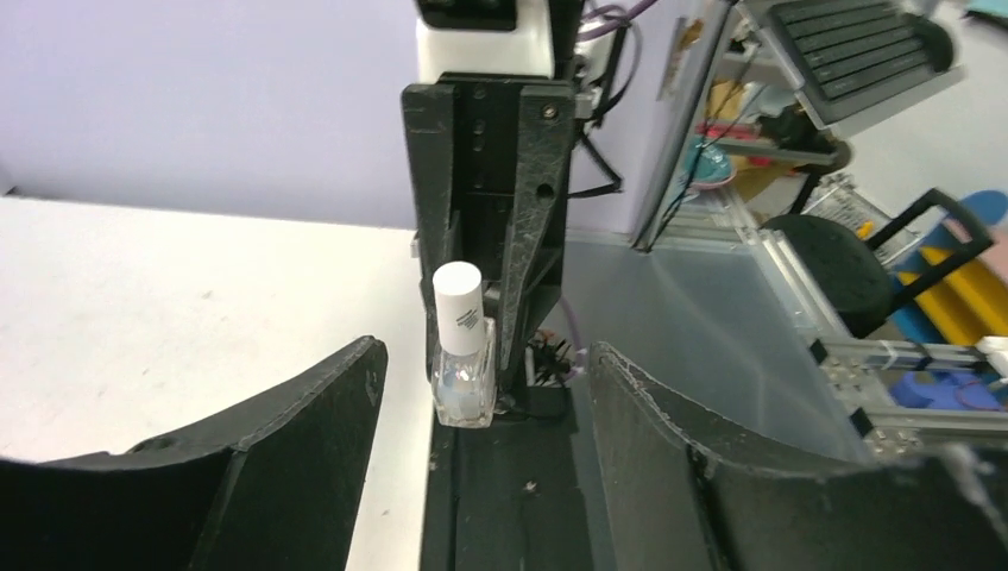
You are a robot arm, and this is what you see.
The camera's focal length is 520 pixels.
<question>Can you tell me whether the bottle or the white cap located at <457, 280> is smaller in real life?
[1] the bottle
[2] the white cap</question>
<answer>[2] the white cap</answer>
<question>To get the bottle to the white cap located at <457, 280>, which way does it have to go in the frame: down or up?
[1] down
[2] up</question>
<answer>[2] up</answer>
